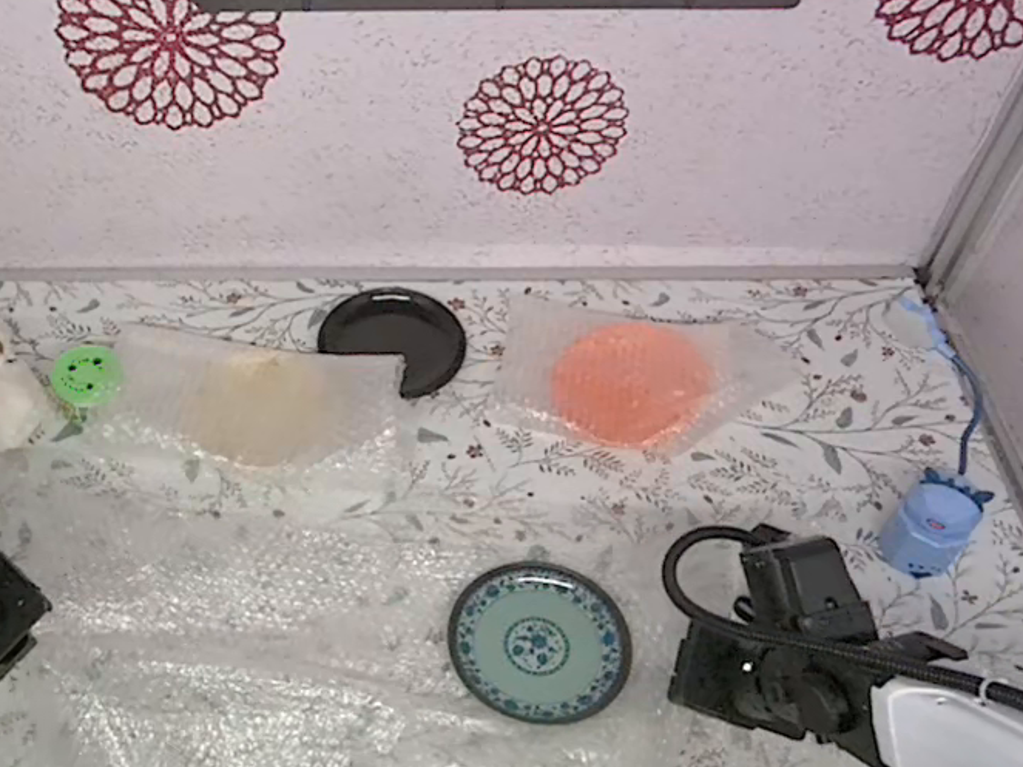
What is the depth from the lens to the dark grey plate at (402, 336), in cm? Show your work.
Actual size ≈ 14.1 cm
Edge pixels: (340, 305), (464, 367)
Size in the image = sqrt((464 - 340)^2 + (367 - 305)^2) = 139 px
Focal length ≈ 1150 px
Distance = focal length * actual size / size in the image = 1150 * 14.1 / 139 = 116.7 cm
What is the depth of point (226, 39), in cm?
106.2
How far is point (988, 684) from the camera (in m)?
0.587
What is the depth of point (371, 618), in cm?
96.1
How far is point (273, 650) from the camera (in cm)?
95.5
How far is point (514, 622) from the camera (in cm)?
97.1
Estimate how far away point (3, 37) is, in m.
1.052
